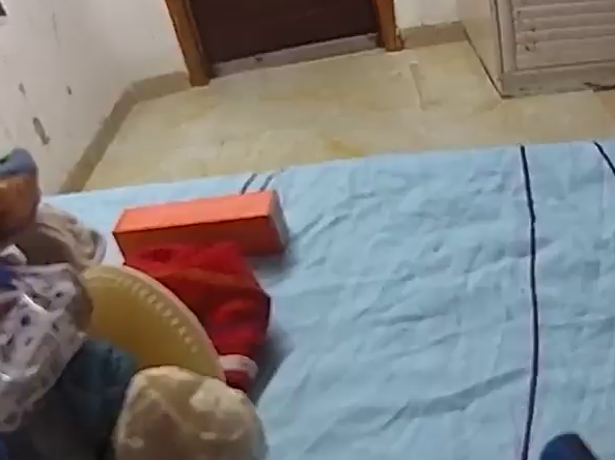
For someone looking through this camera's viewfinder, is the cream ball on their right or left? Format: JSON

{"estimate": "left"}

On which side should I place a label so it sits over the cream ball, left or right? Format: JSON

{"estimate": "left"}

